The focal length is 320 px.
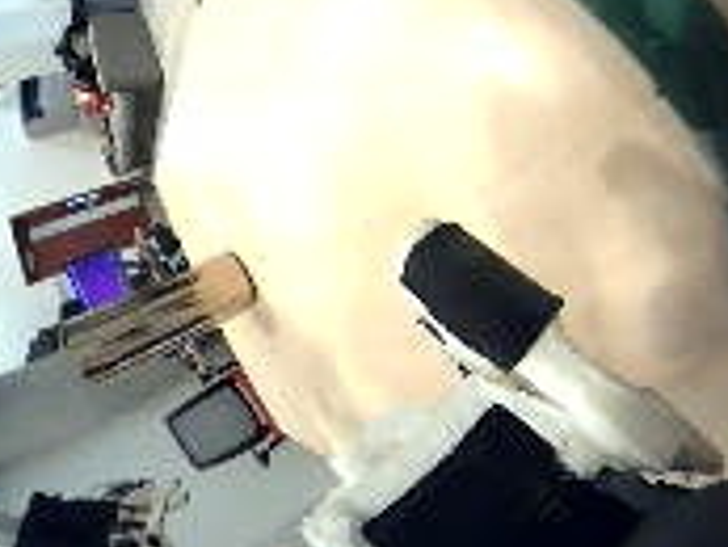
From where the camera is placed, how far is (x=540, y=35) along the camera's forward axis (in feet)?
0.38

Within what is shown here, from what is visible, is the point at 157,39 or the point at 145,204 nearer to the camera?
the point at 157,39

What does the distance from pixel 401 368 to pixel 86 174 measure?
446.1 centimetres

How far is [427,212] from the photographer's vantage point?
0.22 m

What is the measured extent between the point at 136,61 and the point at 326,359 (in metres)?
2.90

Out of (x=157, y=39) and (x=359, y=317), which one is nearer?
(x=359, y=317)

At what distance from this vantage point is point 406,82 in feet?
0.58

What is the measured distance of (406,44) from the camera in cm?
16.1

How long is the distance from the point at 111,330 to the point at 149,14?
9.946 feet

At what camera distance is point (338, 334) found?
1.244ft

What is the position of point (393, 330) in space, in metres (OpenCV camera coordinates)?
(0.028, 0.053, 0.307)

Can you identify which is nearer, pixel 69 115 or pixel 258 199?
pixel 258 199

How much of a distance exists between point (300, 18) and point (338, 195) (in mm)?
155

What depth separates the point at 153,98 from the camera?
7.190ft

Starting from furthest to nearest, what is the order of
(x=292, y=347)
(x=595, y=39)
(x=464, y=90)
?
(x=292, y=347) > (x=464, y=90) > (x=595, y=39)

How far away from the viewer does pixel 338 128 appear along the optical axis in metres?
0.23

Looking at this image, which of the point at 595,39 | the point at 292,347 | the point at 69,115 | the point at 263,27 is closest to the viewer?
the point at 595,39

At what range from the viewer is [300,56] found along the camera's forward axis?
0.710 feet

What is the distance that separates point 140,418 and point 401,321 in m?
2.78

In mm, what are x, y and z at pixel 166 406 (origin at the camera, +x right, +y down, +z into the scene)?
(-1511, 1158, 2276)

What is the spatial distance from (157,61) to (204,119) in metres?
2.66

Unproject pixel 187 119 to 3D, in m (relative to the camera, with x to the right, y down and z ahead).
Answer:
(-0.283, -0.231, 0.416)

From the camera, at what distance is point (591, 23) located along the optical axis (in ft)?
0.33
